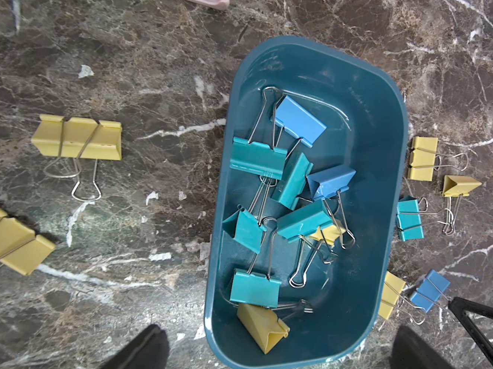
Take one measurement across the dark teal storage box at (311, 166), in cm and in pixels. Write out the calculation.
True span ≈ 24.3 cm
Edge pixels: (288, 368), (326, 47)
Apparent span = √((326 − 288)² + (368 − 47)²) = 323 px
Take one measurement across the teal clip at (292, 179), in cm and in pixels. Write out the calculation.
True span ≈ 5.1 cm
Edge pixels: (282, 204), (304, 154)
Apparent span = √((304 − 282)² + (204 − 154)²) = 55 px
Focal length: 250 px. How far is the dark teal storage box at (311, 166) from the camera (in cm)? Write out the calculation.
Distance = focal length × true span / apparent span = 250 × 24.3 / 323 = 18.8 cm
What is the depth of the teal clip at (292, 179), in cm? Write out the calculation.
Distance = focal length × true span / apparent span = 250 × 5.1 / 55 = 23.2 cm
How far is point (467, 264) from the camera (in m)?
0.39
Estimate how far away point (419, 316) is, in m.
0.36
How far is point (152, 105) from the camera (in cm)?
20.9
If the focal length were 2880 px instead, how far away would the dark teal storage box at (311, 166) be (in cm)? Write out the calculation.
Distance = focal length × true span / apparent span = 2880 × 24.3 / 323 = 216.7 cm
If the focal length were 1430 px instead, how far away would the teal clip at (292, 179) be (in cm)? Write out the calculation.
Distance = focal length × true span / apparent span = 1430 × 5.1 / 55 = 132.6 cm
